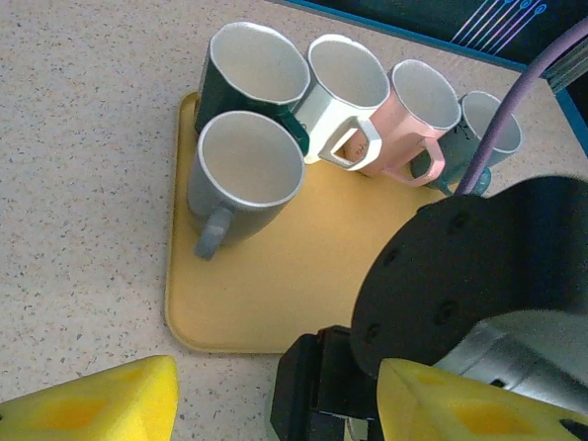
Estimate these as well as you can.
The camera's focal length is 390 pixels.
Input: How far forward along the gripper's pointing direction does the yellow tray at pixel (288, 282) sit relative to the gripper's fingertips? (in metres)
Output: ~0.233 metres
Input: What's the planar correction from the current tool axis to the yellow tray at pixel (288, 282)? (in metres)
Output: Right: 0.010 metres, then down: 0.128 metres
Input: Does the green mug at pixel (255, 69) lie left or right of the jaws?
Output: Left
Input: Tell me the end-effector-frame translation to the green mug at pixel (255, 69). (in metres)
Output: Left: 0.020 metres, then up: 0.052 metres, then forward: 0.278 metres
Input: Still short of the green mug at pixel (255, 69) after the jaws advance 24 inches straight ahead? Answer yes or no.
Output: No
